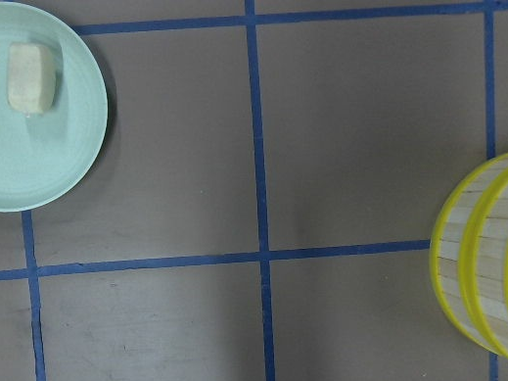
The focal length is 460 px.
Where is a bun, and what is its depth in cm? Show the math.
Position in the image: (31, 78)
Opposite edges: (31, 43), (31, 113)
Size in the image = 113 - 43 = 70 px
Actual size ≈ 6.3 cm
Distance from the camera = focal length · actual size / size in the image = 460 · 6.3 / 70 = 41.4 cm
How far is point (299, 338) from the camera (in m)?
0.49
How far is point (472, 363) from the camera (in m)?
0.50
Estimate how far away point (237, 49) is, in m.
0.46
